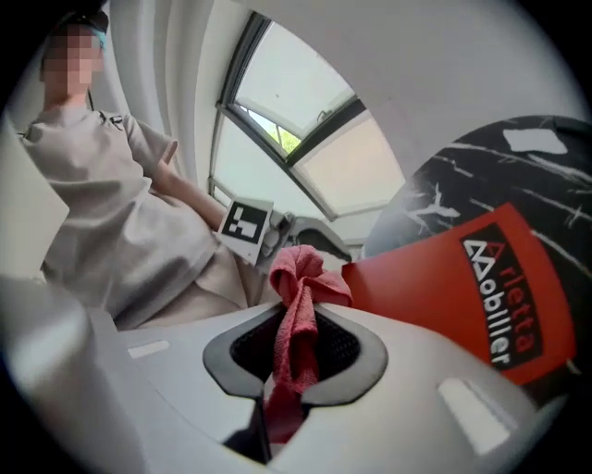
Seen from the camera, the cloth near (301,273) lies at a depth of 11 centimeters.
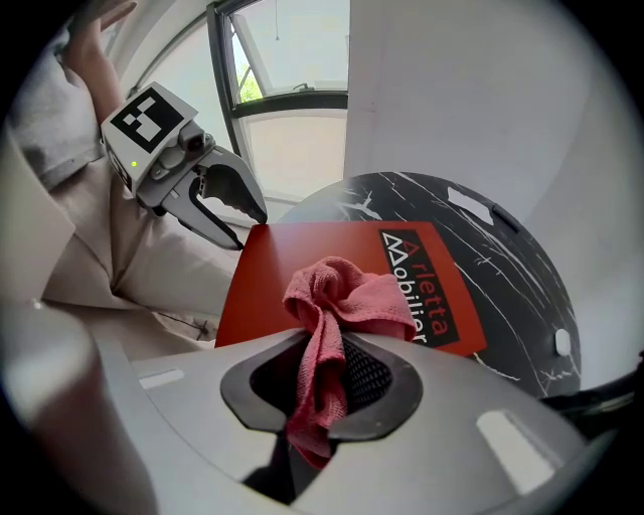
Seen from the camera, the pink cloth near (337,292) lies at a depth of 11 centimeters.
